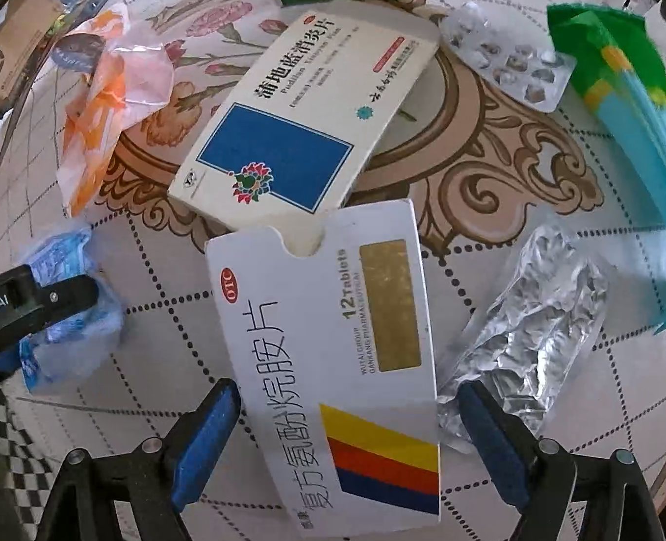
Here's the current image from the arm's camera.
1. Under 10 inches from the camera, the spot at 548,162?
Yes
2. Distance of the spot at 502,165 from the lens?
6.3 inches
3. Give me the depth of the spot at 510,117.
6.3 inches
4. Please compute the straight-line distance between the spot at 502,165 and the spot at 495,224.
1.6 inches
